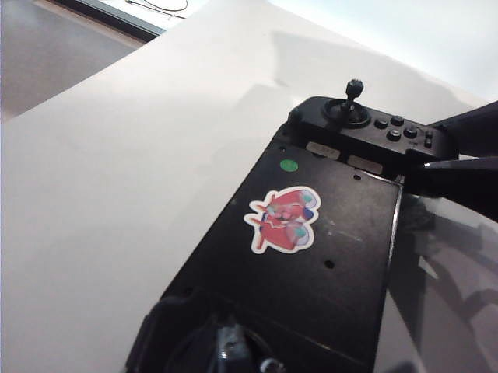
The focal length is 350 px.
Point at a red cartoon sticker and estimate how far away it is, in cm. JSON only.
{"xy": [288, 211], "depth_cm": 17.1}
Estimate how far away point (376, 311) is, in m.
0.138
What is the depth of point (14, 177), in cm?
17.7
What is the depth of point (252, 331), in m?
0.123
